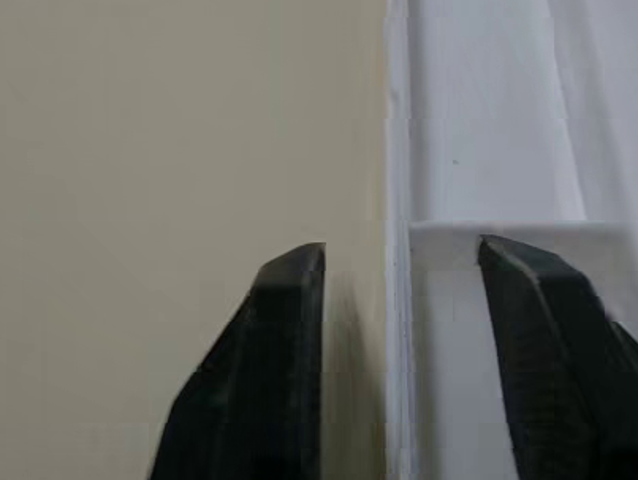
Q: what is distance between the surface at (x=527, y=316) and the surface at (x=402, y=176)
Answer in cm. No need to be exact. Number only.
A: 6
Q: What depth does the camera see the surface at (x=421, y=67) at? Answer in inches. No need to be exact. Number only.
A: 6
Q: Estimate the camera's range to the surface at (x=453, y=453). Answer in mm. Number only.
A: 99
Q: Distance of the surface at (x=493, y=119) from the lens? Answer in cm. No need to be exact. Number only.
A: 13
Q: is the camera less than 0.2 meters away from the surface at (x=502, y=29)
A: Yes
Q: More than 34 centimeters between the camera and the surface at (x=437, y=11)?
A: No
